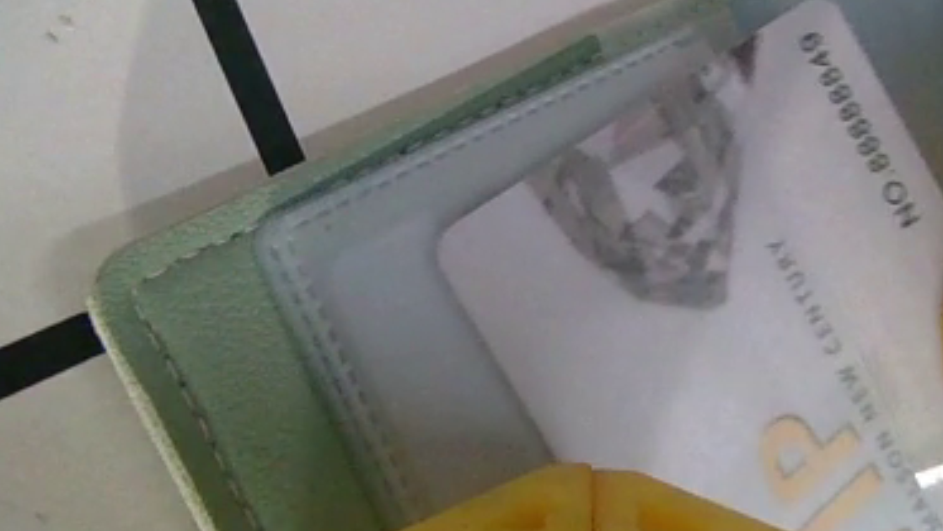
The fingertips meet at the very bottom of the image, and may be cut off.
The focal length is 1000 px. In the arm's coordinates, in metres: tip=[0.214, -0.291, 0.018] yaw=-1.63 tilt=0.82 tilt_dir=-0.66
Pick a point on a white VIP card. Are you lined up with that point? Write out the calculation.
White VIP card: pixel (704, 294)
Spot straight below the gripper: (525, 508)
Gap right in the image ≈ 0.014 m
Gap up in the image ≈ 0.022 m
Image right, in the arm's axes = (cos(yaw), sin(yaw)) = (cos(-1.63), sin(-1.63)) = (-0.059, -0.998)
Image up, in the arm's axes = (-sin(yaw), cos(yaw)) = (0.998, -0.059)
Move = gap right * image right + gap up * image up = 0.014 * (-0.059, -0.998) + 0.022 * (0.998, -0.059) = (0.021, -0.015) m
Goal = tip + move = (0.214, -0.291) + (0.021, -0.015) = (0.235, -0.306) m
Distance to move = sqrt(0.021^2 + (-0.015)^2) = 0.026 m
Lined up (within 0.02 m)? 0.026 >= 0.02, so no
